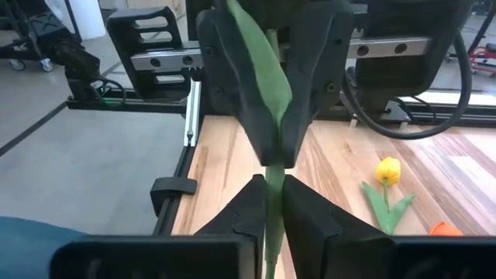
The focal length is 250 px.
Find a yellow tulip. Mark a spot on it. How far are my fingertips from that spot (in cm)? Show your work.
Where the fingertips would meet: at (273, 183), depth: about 10.9 cm
Yellow tulip: at (388, 170), depth: about 36.9 cm
Forward = object depth - fingertip depth = 36.9 - 10.9 = 26.0 cm
Right of the fingertips: about 19.6 cm
Down from the fingertips: about 2.7 cm
Total distance = sqrt(forward^2 + right^2 + down^2) = sqrt(26.0^2 + 19.6^2 + 2.7^2) = 32.7 cm
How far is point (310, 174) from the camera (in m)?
0.392
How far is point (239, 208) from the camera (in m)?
0.073
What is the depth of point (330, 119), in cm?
52.8
